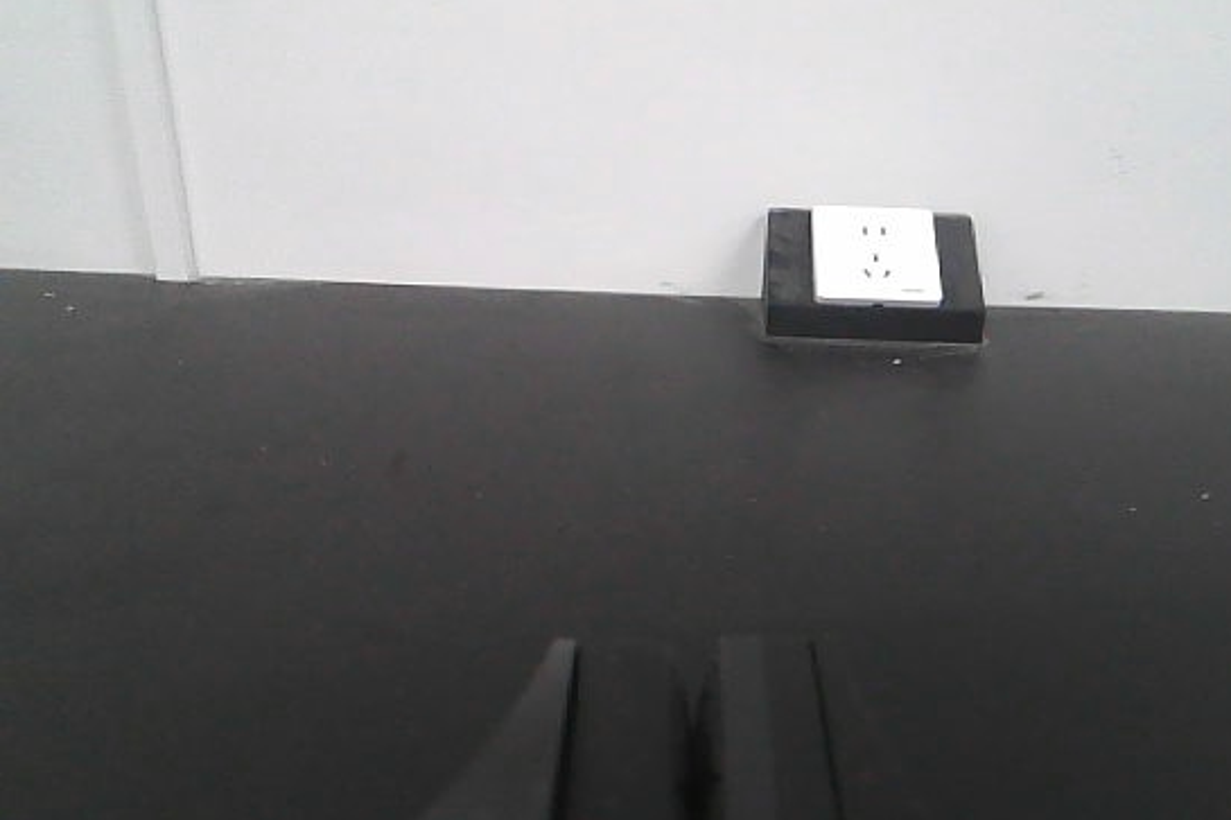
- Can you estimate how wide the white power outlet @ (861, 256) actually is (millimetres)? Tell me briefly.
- Somewhere near 86 millimetres.
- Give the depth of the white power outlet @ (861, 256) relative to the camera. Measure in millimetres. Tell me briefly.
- Depth: 764 millimetres.
